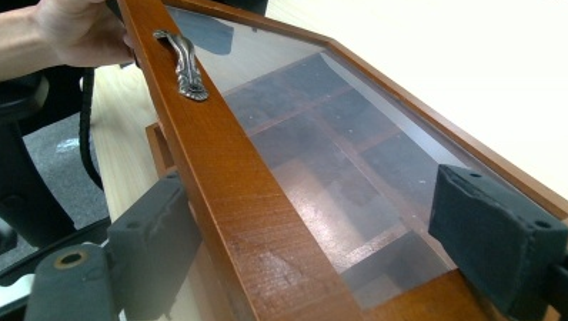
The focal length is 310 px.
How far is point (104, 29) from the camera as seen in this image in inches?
12.23

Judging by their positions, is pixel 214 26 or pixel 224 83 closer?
pixel 224 83

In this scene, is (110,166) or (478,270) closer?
(478,270)

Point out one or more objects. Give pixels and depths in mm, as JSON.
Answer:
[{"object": "metal handle", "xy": [184, 63], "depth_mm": 117}]

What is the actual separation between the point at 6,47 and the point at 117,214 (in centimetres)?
19.1

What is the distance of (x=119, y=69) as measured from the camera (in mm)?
478

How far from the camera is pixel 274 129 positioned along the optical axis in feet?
0.56

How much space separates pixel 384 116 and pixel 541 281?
0.581 feet

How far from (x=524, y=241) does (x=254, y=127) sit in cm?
12.6

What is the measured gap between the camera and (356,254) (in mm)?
99

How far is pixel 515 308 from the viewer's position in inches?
2.66

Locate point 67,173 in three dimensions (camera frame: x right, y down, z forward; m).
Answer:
(-0.991, 0.059, 1.433)

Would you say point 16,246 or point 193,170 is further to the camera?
point 16,246

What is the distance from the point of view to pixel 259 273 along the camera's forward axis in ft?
0.20

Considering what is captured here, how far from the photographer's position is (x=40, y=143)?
1618 mm

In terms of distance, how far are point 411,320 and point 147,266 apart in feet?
0.20

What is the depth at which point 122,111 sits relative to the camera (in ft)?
1.31

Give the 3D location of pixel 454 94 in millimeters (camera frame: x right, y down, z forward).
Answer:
(177, -68, 318)
